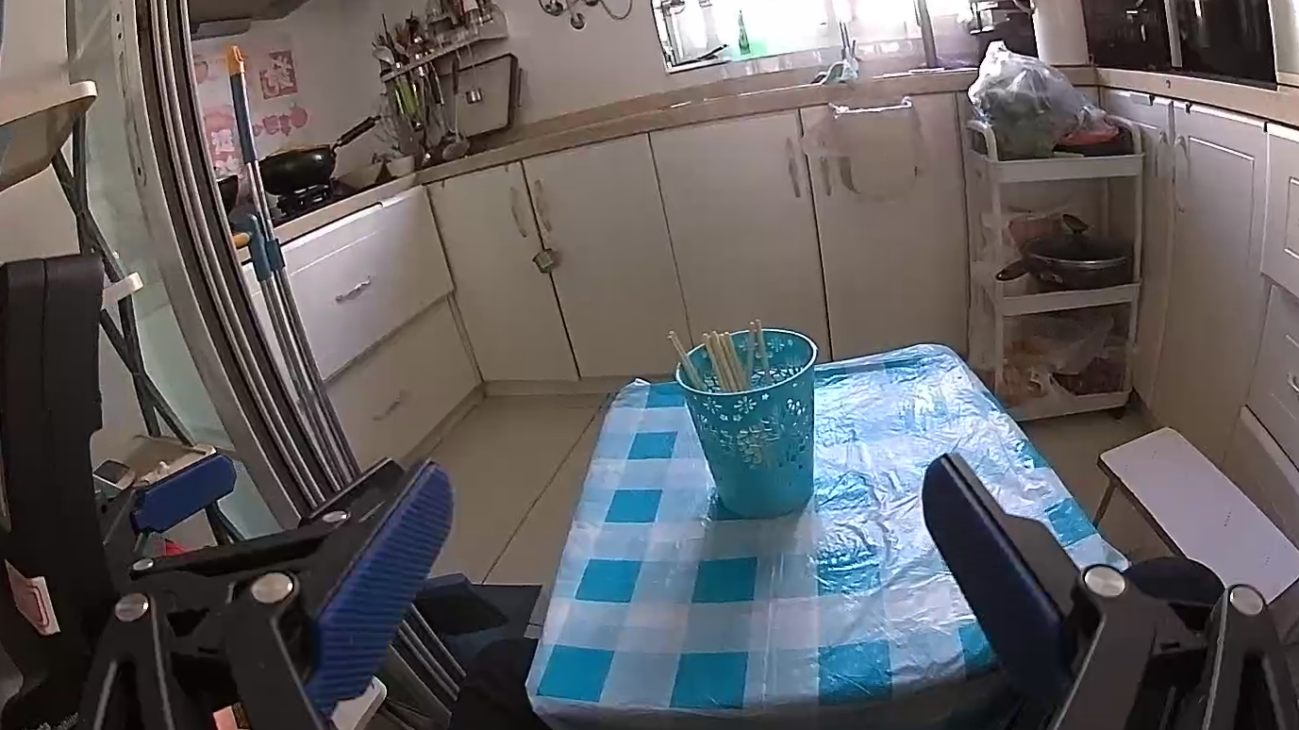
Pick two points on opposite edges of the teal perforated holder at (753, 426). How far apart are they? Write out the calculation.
Real span: about 18.9 cm
Opposite edges: (747, 332), (747, 517)
Span in the image = 517 - 332 = 185 px
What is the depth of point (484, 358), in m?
1.767
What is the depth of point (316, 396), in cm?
65.7
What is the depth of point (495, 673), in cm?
43.7
